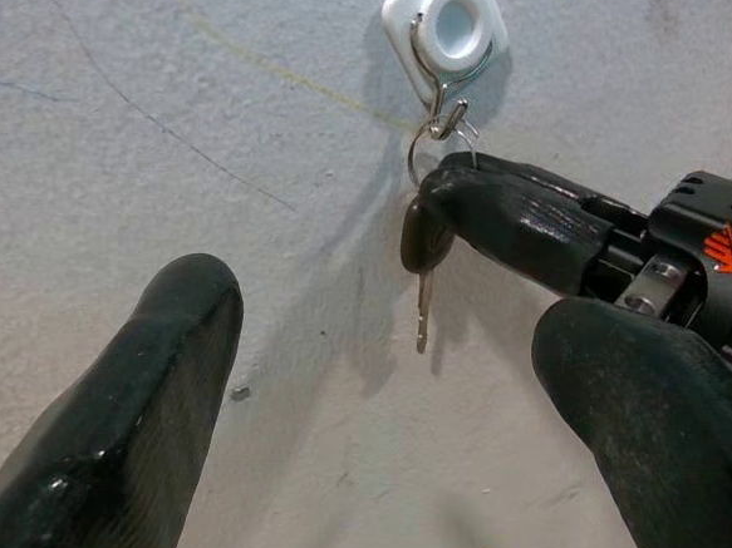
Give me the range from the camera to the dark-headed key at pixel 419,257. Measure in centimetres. It's roughly 20.9 cm from the lens.
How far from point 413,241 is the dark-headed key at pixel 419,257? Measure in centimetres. Estimated: 0.8 cm.
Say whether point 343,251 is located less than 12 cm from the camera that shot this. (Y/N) N.
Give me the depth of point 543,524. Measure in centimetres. Depth: 35.0 cm.
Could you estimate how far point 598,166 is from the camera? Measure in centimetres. Its depth is about 24.4 cm.
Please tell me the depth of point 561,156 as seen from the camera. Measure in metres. About 0.234 m from the camera.
